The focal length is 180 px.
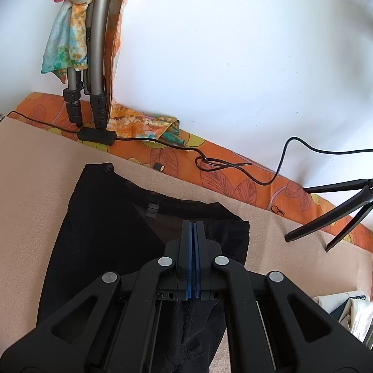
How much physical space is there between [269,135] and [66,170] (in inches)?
12.24

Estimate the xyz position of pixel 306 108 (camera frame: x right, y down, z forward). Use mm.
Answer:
(163, -105, 183)

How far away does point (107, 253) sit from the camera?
172mm

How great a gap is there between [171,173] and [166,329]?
8.09 inches

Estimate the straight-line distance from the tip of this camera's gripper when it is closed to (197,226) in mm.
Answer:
24

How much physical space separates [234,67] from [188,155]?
148 mm

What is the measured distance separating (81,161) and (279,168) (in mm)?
324

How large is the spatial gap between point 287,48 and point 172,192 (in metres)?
0.24

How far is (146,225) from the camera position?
205mm

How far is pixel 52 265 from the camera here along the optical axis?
0.15 m

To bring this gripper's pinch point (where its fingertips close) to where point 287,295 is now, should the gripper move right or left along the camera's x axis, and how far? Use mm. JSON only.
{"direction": "right", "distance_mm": 37}

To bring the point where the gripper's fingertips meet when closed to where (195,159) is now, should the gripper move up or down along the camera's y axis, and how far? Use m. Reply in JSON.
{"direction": "up", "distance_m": 0.074}

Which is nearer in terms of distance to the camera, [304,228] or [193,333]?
[193,333]

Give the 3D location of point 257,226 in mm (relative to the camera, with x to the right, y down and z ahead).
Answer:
(104, 61, 243)

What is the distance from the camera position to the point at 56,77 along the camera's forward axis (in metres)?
0.24

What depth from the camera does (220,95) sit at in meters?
0.22

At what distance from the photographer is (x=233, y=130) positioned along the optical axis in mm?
264

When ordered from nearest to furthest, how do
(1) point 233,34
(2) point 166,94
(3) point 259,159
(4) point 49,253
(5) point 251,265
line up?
1. (1) point 233,34
2. (4) point 49,253
3. (5) point 251,265
4. (2) point 166,94
5. (3) point 259,159

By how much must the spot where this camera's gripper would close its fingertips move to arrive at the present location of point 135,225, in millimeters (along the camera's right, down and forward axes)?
(-61, 12, 65)

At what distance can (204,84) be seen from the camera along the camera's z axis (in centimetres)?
21.0

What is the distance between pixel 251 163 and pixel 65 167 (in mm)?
305

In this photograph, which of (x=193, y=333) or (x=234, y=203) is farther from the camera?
(x=234, y=203)

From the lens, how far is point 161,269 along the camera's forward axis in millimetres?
72

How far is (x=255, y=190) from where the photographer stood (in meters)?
0.27

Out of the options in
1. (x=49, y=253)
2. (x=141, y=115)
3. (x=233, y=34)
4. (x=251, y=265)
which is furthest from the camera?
(x=141, y=115)

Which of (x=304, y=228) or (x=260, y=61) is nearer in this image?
(x=260, y=61)

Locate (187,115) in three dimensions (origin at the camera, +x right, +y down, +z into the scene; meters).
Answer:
(0.001, -0.113, 0.263)
